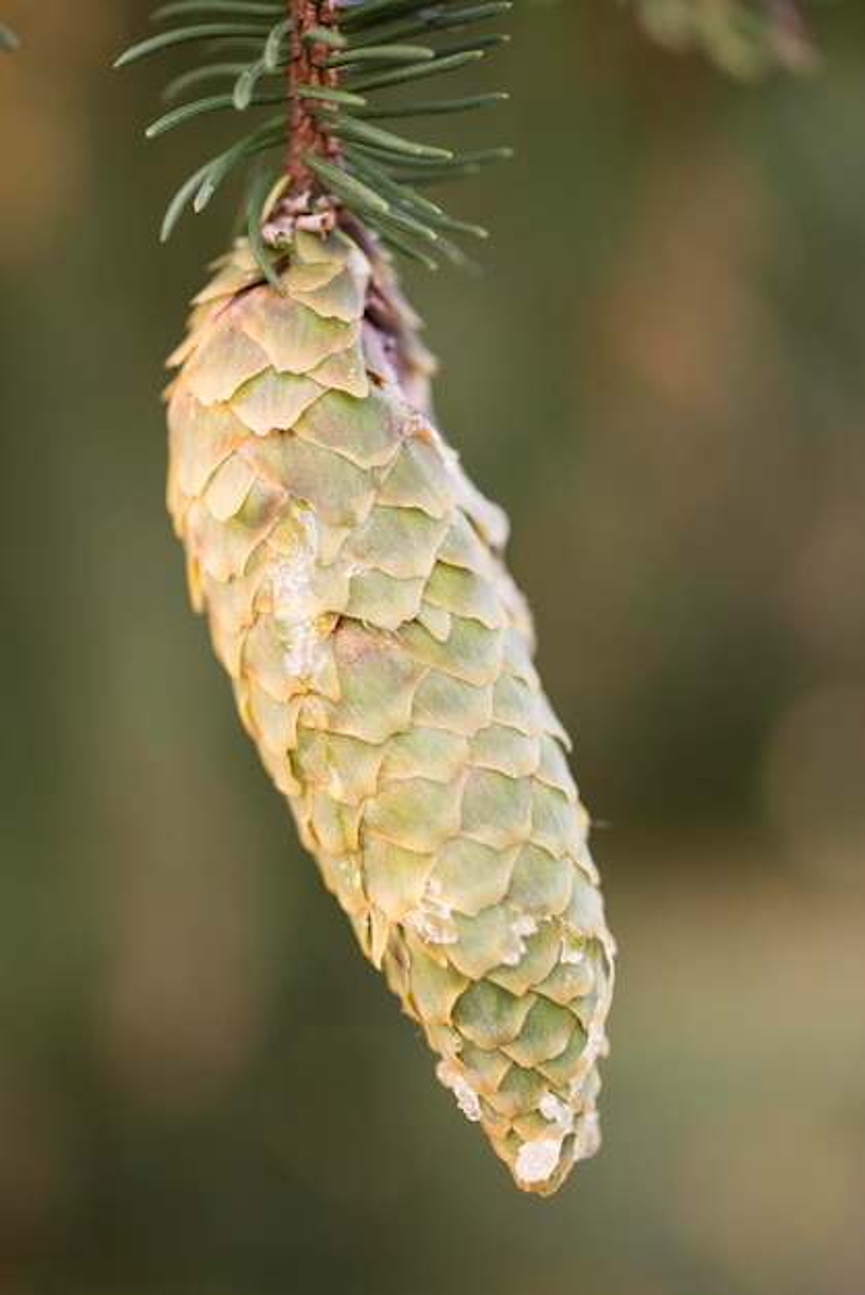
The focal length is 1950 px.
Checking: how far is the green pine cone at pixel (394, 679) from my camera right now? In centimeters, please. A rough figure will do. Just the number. 23
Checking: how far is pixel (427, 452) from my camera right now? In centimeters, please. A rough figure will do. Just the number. 24
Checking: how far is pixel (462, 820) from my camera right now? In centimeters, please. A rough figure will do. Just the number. 23
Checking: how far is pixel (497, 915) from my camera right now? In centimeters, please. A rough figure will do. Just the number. 23
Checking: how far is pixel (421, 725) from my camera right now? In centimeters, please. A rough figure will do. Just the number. 23
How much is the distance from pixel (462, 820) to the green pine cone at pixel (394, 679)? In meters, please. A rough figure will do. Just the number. 0.02
